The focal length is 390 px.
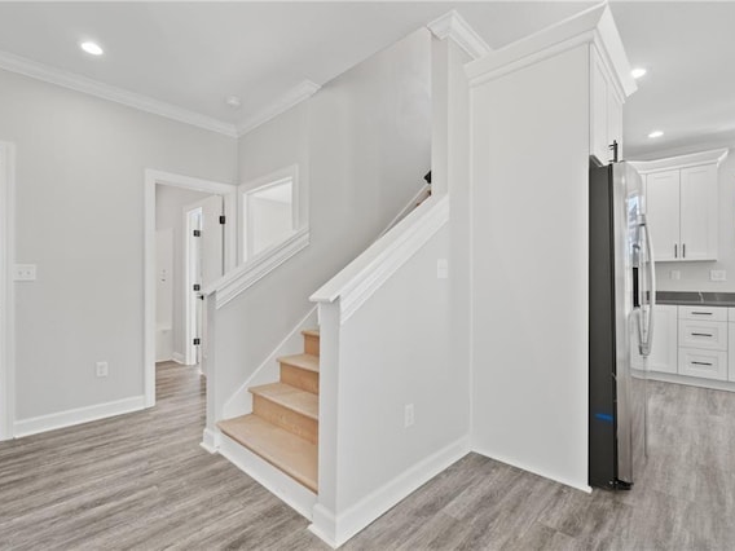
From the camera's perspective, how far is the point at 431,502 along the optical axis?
1.96m

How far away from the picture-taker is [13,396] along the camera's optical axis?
267 centimetres

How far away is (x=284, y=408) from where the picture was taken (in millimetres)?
2450

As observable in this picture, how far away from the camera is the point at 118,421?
2.99 metres

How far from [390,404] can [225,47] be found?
2.51 meters

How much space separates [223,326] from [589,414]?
87.5 inches

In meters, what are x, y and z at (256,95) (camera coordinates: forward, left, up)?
(3.29, 0.94, 1.53)

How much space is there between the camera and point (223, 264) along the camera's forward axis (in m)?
4.12

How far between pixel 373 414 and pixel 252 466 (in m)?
0.90

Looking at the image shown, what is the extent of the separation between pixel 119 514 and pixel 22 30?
9.50ft

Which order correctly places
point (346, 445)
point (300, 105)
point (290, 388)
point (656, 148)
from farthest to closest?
point (656, 148) > point (300, 105) > point (290, 388) > point (346, 445)

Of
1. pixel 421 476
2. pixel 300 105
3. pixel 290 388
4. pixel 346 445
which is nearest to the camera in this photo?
pixel 346 445

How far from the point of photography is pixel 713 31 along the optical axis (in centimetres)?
258

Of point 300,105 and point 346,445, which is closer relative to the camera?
point 346,445

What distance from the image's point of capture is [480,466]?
2342 millimetres

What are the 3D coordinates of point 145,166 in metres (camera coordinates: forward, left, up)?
(3.33, 1.92, 0.94)

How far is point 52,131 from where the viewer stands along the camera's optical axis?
112 inches

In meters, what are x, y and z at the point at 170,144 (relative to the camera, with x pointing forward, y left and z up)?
(3.48, 1.78, 1.18)

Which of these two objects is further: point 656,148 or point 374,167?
point 656,148

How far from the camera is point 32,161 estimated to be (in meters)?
2.76

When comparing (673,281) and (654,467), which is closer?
(654,467)

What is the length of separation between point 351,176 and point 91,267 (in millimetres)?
2194

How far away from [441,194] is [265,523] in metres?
1.98
